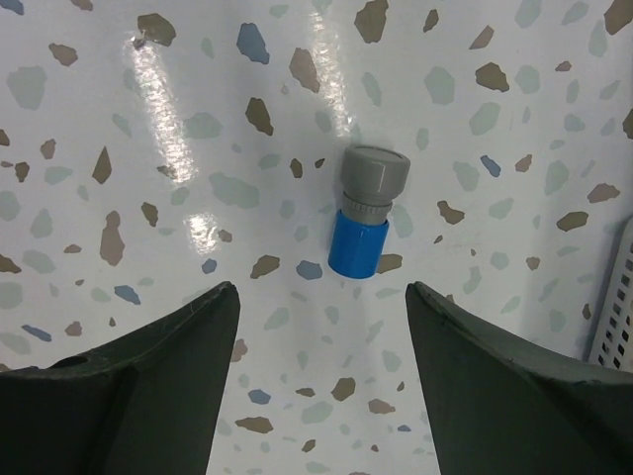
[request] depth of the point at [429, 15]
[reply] 7.2 inches
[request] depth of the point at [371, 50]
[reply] 7.3 inches
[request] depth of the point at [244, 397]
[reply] 10.3 inches
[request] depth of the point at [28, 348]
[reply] 8.9 inches
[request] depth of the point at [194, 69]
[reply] 7.1 inches
